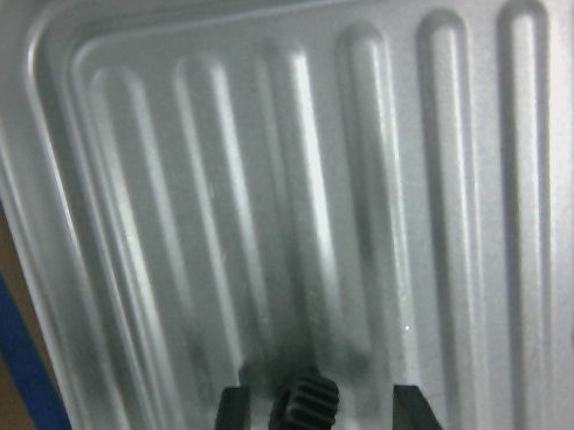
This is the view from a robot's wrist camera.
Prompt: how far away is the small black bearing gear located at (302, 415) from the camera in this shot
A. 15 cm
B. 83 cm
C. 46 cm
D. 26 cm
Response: A. 15 cm

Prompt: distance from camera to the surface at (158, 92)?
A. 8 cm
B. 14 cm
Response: B. 14 cm

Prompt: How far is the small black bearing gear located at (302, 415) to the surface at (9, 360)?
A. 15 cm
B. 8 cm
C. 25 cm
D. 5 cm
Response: B. 8 cm

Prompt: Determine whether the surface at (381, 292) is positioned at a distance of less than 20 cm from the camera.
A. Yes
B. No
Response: A. Yes

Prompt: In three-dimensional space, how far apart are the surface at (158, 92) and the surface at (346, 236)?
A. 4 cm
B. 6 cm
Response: B. 6 cm

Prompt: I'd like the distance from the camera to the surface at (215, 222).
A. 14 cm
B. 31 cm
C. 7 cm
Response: A. 14 cm

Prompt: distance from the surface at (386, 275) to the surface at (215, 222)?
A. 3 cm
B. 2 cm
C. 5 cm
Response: C. 5 cm

